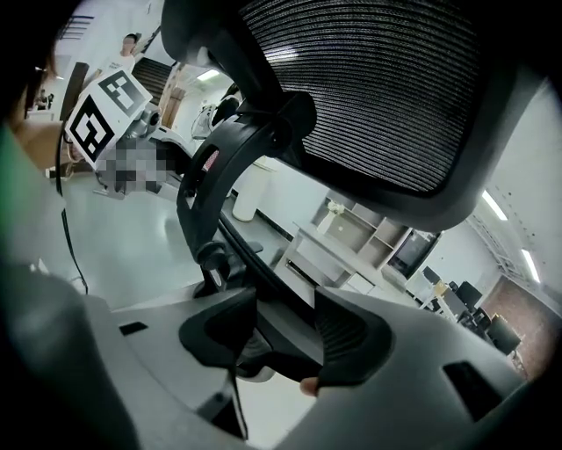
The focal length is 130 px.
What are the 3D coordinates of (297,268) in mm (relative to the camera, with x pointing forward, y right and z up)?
(1743, 194, -613)

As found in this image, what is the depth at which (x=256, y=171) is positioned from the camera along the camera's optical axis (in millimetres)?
1511

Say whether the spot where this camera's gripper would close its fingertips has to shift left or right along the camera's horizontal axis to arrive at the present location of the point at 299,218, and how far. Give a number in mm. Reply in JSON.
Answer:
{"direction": "right", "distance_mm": 204}

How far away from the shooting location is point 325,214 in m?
1.41

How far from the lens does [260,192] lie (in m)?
1.66

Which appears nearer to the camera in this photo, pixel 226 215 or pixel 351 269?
pixel 351 269

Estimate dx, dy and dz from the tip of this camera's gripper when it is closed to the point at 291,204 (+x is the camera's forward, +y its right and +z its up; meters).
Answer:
(1.544, 0.120, 0.292)

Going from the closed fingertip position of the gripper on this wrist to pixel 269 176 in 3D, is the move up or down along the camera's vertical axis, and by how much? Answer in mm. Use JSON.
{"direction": "up", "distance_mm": 641}

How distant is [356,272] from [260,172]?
57.00 inches

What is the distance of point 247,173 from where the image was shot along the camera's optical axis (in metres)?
1.56

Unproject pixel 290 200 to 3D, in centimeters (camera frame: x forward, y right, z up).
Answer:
(166.1, 9.2, 28.5)

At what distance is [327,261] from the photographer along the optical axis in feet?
4.80

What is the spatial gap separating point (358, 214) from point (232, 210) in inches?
63.80

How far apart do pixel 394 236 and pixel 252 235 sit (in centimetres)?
159.6

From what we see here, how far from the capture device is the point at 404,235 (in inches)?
40.83

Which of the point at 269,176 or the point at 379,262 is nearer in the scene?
the point at 379,262

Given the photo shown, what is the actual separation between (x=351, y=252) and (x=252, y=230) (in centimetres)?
120.4

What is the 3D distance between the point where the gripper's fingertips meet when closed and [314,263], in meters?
1.53

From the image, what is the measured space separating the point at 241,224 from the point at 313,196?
96.4 cm

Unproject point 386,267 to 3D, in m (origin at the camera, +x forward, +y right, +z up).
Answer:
(3.293, 3.120, -1.332)

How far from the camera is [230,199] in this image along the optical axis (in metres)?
2.10

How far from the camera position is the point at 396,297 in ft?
7.52

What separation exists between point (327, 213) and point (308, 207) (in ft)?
0.75

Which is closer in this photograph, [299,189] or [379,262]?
[379,262]

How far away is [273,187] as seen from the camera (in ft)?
5.84
